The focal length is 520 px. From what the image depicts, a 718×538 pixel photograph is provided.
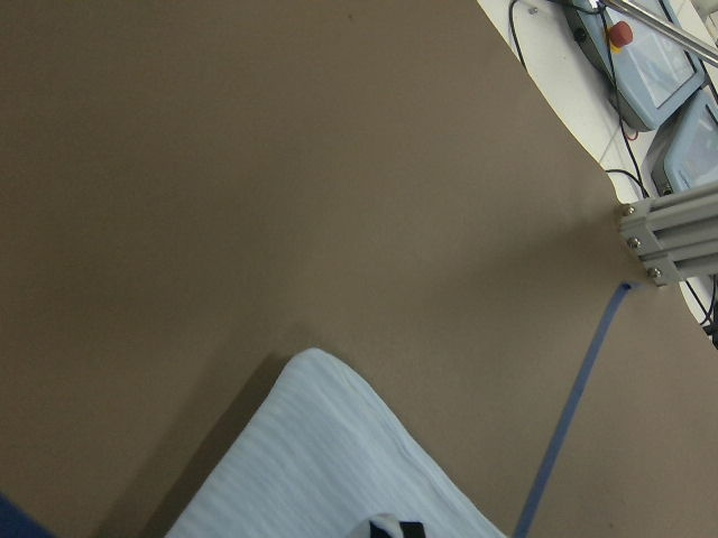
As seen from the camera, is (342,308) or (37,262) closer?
(37,262)

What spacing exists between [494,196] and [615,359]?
15.6 centimetres

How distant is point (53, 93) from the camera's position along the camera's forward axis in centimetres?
21.3

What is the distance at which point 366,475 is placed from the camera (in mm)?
240

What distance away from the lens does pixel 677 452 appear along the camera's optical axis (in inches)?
15.93

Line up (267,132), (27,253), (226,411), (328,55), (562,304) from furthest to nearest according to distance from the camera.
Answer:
(562,304) > (328,55) > (267,132) > (226,411) > (27,253)

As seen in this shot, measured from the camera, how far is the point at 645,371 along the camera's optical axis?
0.404m

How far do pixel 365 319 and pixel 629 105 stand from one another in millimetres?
553

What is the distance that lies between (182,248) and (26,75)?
0.298 ft

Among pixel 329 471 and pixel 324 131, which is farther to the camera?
pixel 324 131

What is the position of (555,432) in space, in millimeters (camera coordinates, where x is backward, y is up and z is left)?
(-334, -103, -126)

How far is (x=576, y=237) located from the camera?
0.390 metres

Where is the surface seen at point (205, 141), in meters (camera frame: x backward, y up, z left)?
(-0.245, 0.061, 0.072)

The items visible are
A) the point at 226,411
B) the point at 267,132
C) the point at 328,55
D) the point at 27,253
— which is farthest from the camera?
the point at 328,55

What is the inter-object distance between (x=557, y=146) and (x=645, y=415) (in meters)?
0.214

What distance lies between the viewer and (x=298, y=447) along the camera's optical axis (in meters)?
0.228

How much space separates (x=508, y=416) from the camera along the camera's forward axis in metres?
0.314

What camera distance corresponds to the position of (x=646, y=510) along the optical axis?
36.8 centimetres

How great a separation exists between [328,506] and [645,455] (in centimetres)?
27.2

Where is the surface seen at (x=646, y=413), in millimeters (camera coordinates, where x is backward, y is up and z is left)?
(-394, -107, -217)

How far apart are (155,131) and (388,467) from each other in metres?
0.188

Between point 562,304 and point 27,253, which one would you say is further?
point 562,304

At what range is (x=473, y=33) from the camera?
0.373m
